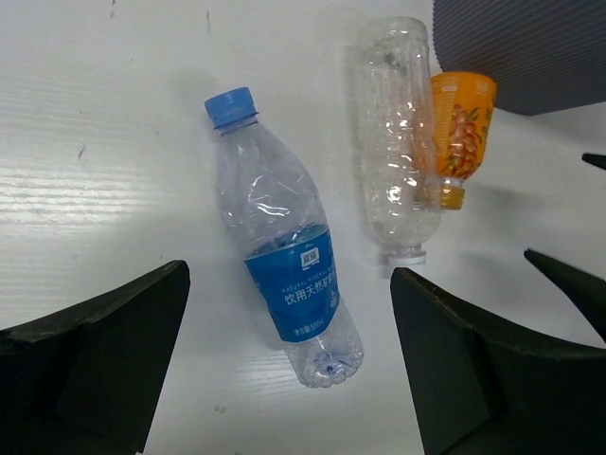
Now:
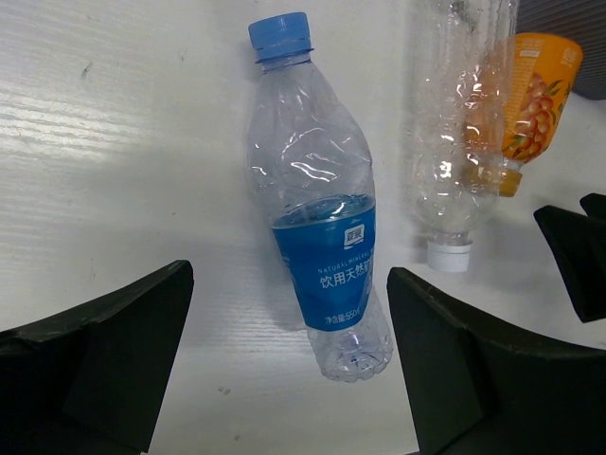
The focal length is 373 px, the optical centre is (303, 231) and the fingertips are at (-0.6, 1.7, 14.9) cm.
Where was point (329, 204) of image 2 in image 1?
[285, 234]
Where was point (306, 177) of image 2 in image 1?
[265, 214]
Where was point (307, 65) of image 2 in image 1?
[255, 125]
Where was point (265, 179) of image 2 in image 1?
[234, 220]
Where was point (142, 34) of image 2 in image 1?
[123, 118]
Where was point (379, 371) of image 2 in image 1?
[350, 374]
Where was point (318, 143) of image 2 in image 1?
[271, 186]
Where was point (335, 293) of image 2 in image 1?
[299, 308]
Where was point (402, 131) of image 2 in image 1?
[354, 165]
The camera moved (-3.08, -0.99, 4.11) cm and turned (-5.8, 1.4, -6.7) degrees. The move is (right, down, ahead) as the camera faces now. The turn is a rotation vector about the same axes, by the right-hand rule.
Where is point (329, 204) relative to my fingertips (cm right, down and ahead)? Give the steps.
In image 1: (285, 234)
Lens distortion: small
Without the rotation = (285, 234) rotated by (5.8, -1.4, 6.7) degrees = (278, 194)
Parallax in x = 278 - 329 = -51 px
Pixels from centre = 278 - 303 = -25 px
Depth = (focal length * move right - pixels from centre * move ahead) / parallax = (373 * (-3.08) - (-25) * 4.11) / (-51) = (-1148.84 - (-102.75)) / (-51) = -1046.09 / (-51) = 20.5 cm
Right of the camera = (x - centre x) * depth / focal length = (329 - 303) * 20.5 / 373 = 1.4 cm
Down from the camera = (y - centre y) * depth / focal length = (204 - 231) * 20.5 / 373 = -1.5 cm
From the fingertips = (right, down, depth) - fingertips = (1.4, -1.5, 20.5) - (-0.6, 1.7, 14.9) = (2.0, -3.2, 5.6) cm
Would closing now pinch that exact spot? no
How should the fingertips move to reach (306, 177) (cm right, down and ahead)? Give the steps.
In image 1: (265, 214)
Lens distortion: small
Without the rotation = (265, 214) rotated by (5.8, -1.4, 6.7) degrees = (260, 171)
Parallax in x = 260 - 306 = -46 px
Pixels from centre = 260 - 303 = -43 px
Depth = (focal length * move right - pixels from centre * move ahead) / parallax = (373 * (-3.08) - (-43) * 4.11) / (-46) = (-1148.84 - (-176.73)) / (-46) = -972.11 / (-46) = 21.1 cm
Right of the camera = (x - centre x) * depth / focal length = (306 - 303) * 21.1 / 373 = 0.2 cm
Down from the camera = (y - centre y) * depth / focal length = (177 - 231) * 21.1 / 373 = -3.1 cm
From the fingertips = (right, down, depth) - fingertips = (0.2, -3.1, 21.1) - (-0.6, 1.7, 14.9) = (0.8, -4.8, 6.2) cm
Would closing now pinch that exact spot? no
